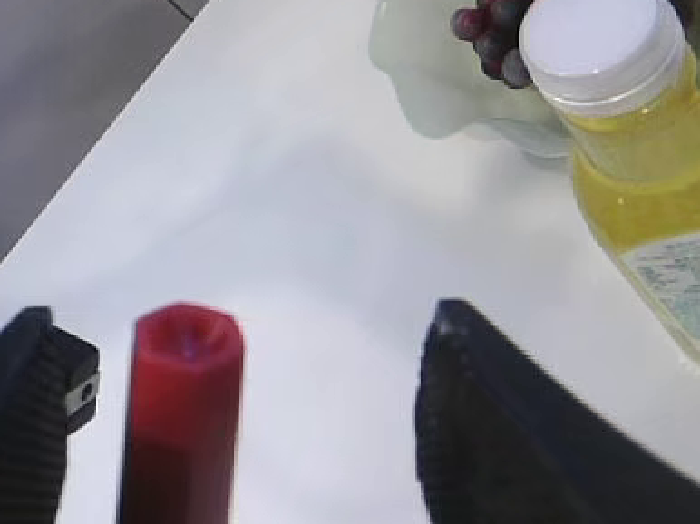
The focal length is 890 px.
Determine if the yellow bottle is positioned left of the end effector.
A: No
B: Yes

A: No

Estimate the camera's range to the yellow bottle.
A: 275 mm
B: 78 mm
C: 146 mm

A: 275 mm

